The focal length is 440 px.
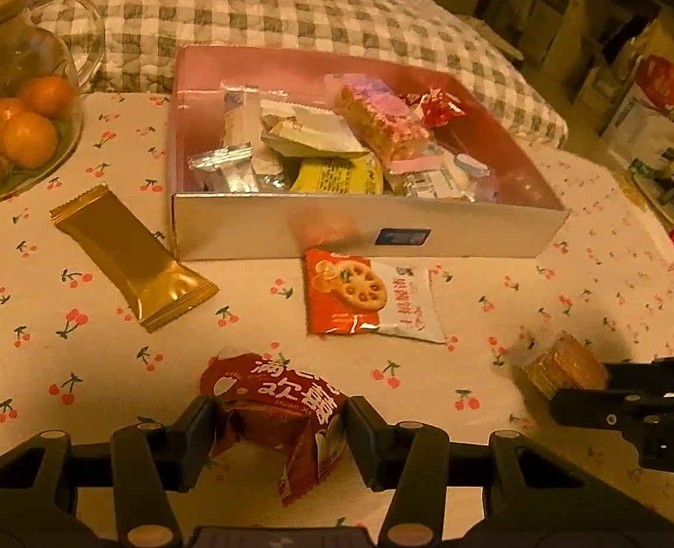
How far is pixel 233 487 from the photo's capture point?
0.523 ft

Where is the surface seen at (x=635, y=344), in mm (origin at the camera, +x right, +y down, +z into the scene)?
(237, 49, 284)

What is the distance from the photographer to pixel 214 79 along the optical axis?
0.34m

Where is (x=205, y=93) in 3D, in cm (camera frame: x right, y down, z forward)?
(-10.7, -15.5, 34.1)

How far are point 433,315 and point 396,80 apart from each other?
250 mm

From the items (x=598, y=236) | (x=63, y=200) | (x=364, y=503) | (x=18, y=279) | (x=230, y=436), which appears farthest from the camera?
(x=598, y=236)

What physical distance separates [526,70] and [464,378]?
7.248ft

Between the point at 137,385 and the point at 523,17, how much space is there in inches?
103.75

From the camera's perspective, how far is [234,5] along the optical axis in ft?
1.11

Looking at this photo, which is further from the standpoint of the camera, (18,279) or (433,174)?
(433,174)

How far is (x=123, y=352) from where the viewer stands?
18.5 centimetres

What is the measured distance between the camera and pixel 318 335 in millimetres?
218

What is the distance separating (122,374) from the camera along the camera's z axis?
178 mm

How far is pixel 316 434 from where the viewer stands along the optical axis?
131 millimetres

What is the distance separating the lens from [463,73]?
0.41 m

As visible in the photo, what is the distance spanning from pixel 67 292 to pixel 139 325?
0.149 feet

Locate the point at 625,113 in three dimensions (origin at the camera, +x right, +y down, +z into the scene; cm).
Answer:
(118.9, -65.7, 141.7)

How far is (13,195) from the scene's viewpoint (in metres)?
0.23

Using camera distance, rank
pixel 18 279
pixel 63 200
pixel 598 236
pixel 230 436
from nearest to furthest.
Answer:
pixel 230 436
pixel 18 279
pixel 63 200
pixel 598 236

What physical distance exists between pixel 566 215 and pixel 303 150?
0.18 meters

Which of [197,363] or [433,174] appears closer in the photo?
[197,363]

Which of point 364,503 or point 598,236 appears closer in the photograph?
point 364,503
